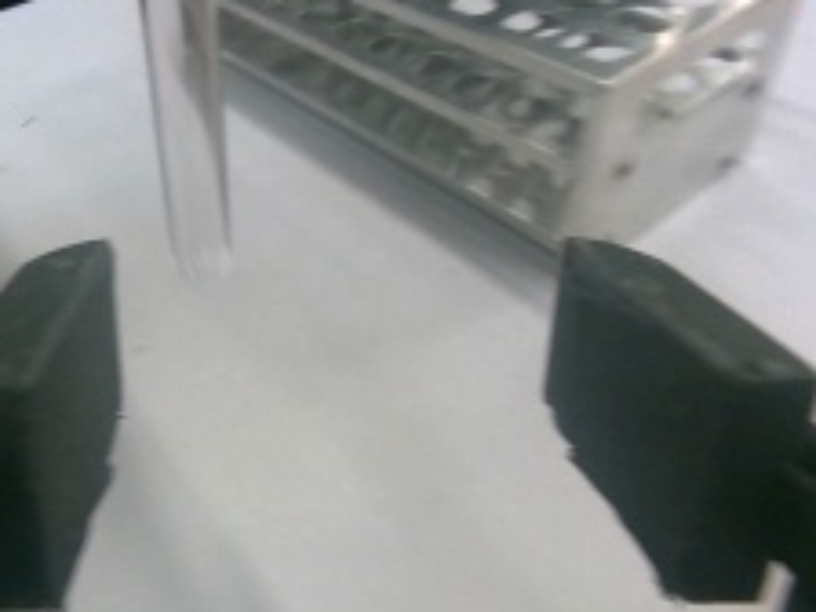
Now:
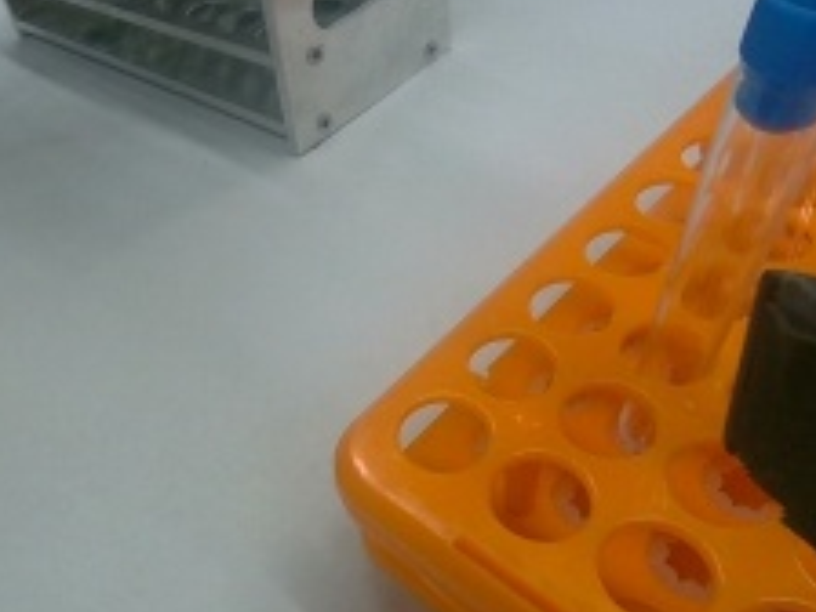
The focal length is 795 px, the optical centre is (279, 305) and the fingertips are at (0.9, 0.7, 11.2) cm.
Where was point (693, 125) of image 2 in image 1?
out of view
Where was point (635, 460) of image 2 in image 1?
out of view
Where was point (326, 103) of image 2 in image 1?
[616, 223]
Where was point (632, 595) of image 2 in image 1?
out of view
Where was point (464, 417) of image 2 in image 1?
out of view
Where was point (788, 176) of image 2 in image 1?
out of view
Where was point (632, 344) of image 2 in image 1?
out of view
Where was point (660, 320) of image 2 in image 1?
out of view
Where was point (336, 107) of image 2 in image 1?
[623, 227]
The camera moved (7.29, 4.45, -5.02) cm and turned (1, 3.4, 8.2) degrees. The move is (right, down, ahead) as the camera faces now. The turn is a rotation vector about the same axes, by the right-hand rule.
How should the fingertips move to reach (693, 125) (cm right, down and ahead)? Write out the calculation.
In image 1: out of view, so can't triangulate
Estimated depth ≈ 21.5 cm
Right of the camera = (x - centre x) * depth / focal length = (693 - 279) * 21.5 / 795 = 11.2 cm
Down from the camera = (y - centre y) * depth / focal length = (125 - 305) * 21.5 / 795 = -4.9 cm
Offset = (right, down, depth) - fingertips = (11.2, -4.9, 21.5) - (0.9, 0.7, 11.2) = (10.3, -5.6, 10.3) cm
Between the fingers? no
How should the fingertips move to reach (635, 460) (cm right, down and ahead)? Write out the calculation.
In image 1: out of view, so can't triangulate
Estimated depth ≈ 14.7 cm
Right of the camera = (x - centre x) * depth / focal length = (635 - 279) * 14.7 / 795 = 6.6 cm
Down from the camera = (y - centre y) * depth / focal length = (460 - 305) * 14.7 / 795 = 2.9 cm
Offset = (right, down, depth) - fingertips = (6.6, 2.9, 14.7) - (0.9, 0.7, 11.2) = (5.7, 2.2, 3.5) cm
Between the fingers? no
